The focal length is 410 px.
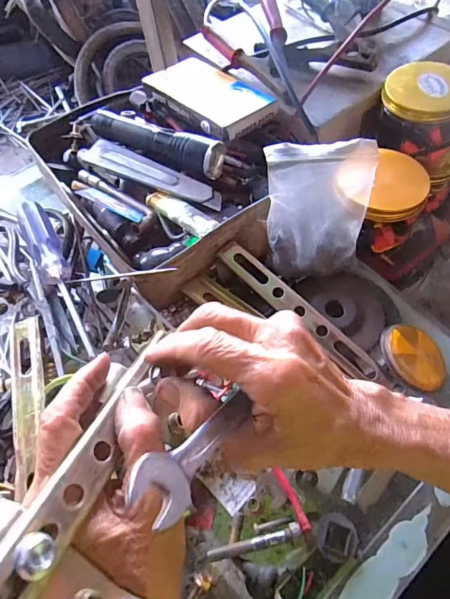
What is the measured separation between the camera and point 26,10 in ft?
6.17

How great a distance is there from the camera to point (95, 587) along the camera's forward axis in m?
0.20

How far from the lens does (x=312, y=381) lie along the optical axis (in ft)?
0.69

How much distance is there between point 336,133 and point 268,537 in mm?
361

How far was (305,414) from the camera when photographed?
21.1 cm

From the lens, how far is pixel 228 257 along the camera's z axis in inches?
14.43

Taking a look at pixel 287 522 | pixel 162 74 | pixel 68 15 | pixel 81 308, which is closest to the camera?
pixel 287 522

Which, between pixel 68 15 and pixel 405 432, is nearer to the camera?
pixel 405 432

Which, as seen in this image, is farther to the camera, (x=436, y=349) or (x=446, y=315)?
(x=446, y=315)

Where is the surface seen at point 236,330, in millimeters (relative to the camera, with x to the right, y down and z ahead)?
(6, 16, 220)

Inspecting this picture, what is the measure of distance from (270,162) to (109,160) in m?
0.18

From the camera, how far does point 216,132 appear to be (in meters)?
0.39

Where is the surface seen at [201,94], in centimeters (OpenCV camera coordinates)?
(-2.5, -21.9, 42.8)

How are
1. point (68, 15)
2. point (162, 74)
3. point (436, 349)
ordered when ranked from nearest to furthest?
1. point (436, 349)
2. point (162, 74)
3. point (68, 15)

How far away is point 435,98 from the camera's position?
0.39 meters

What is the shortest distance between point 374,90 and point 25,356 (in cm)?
42.0

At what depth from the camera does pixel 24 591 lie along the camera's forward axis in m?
0.17

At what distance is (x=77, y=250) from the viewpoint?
1.337 ft

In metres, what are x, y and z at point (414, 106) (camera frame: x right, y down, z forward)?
(0.189, -0.193, 0.394)

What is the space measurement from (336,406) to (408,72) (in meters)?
0.36

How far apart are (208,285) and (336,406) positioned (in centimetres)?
17.4

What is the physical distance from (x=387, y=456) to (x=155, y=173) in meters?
0.31

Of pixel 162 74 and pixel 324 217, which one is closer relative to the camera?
pixel 324 217
